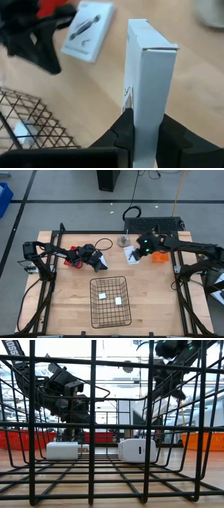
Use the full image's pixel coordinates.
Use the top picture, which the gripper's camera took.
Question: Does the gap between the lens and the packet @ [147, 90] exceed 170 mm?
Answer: No.

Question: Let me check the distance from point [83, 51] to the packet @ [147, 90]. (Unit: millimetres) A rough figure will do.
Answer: About 277 mm.

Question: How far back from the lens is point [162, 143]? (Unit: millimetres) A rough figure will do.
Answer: About 76 mm.

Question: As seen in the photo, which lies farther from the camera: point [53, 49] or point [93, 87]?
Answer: Point [93, 87].

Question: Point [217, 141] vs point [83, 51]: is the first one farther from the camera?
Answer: No.

